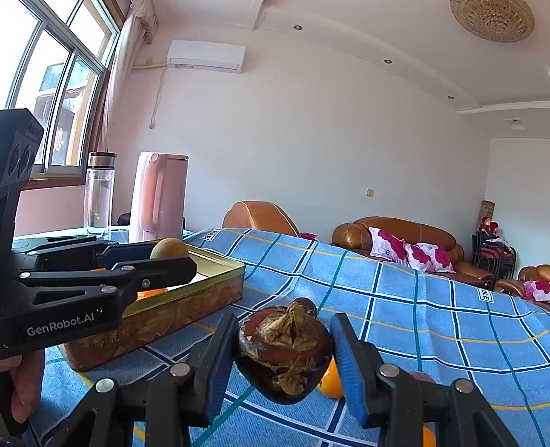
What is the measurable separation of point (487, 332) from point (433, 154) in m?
3.580

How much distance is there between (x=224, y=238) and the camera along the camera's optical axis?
1.952 ft

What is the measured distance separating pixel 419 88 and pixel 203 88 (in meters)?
2.830

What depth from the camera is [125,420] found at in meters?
0.055

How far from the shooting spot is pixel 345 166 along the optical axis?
9.372 feet

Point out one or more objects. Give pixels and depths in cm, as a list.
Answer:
- dark red mangosteen [283,355]: 9.0 cm

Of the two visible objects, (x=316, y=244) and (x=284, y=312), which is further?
(x=316, y=244)

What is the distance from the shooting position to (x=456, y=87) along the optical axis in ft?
8.413

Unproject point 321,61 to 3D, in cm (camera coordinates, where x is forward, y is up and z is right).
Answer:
(259.2, 191.1, 51.4)

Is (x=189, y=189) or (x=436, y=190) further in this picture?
(x=436, y=190)

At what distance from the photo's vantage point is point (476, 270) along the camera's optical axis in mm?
2609

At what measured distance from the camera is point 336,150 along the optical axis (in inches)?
110.49

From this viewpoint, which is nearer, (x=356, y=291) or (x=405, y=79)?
(x=356, y=291)

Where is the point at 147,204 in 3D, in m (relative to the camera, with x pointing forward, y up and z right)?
(0.478, 0.043, -0.255)

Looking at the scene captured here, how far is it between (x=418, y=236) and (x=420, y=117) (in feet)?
5.470

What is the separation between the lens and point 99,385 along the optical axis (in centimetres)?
5.7

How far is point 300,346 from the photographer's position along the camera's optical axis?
0.093 meters

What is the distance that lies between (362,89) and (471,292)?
3.044 m
